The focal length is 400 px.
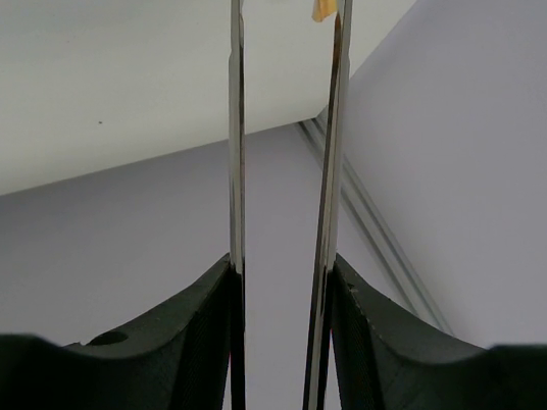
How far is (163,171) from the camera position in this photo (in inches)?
18.46

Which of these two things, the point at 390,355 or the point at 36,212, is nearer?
the point at 390,355

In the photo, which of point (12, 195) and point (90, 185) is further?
point (90, 185)

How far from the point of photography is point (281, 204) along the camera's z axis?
0.521 m

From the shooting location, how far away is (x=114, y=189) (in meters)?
0.437

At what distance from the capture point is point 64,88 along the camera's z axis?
0.273 metres

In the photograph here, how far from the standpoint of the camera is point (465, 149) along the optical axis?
0.435m

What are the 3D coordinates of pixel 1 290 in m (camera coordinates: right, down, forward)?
(-0.241, 0.076, 0.362)

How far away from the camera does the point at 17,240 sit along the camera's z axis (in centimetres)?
38.2

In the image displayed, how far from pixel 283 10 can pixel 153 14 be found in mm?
109

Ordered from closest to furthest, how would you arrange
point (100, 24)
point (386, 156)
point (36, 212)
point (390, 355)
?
point (390, 355)
point (100, 24)
point (36, 212)
point (386, 156)

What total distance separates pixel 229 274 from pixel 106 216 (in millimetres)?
349

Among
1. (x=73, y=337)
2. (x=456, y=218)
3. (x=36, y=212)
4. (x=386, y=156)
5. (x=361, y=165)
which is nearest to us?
(x=73, y=337)

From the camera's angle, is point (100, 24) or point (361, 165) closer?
point (100, 24)

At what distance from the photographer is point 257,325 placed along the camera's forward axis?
44.5 cm

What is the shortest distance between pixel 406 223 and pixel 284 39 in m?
0.302

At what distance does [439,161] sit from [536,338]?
22.7 cm

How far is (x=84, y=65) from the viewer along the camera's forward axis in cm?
26.3

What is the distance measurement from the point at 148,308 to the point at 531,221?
1.325 feet

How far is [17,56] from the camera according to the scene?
0.760 ft

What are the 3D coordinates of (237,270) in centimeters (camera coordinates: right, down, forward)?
(-1.1, 2.0, 12.5)

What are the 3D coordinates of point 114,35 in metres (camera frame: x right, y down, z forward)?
(-0.100, -0.107, 0.252)

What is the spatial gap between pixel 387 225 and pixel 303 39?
0.975 ft
